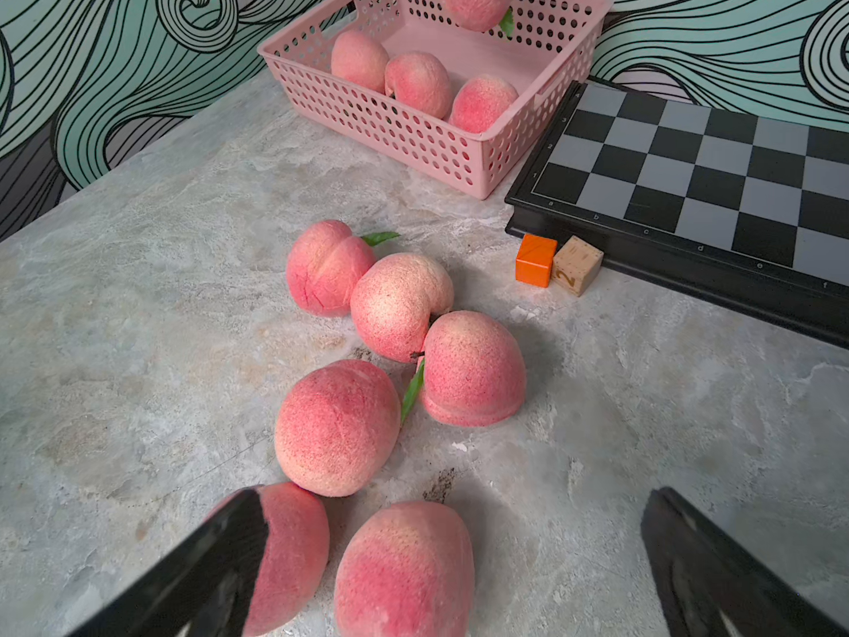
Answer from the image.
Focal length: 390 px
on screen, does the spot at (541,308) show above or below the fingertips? In the picture, the spot at (541,308) is above the fingertips.
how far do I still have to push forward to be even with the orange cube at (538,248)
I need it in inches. Around 9.6in forward.
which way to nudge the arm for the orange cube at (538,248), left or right Going by the photo, right.
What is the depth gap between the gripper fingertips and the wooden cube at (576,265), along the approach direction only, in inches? Approximately 8.9in.
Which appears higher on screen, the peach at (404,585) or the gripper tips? In the picture, the gripper tips appear higher than the peach at (404,585).
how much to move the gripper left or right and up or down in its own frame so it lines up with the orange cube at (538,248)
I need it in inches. Move 2.9in to the right and 1.1in down.
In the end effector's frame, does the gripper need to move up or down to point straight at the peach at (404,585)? Shift down.
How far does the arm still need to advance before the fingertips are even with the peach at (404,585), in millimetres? 47mm along the approach axis.
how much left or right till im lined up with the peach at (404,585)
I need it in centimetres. That's 2.2cm to the left.
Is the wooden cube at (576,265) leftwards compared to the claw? no
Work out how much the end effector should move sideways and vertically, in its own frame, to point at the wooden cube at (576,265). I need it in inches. Move 4.0in to the right and 1.4in down.
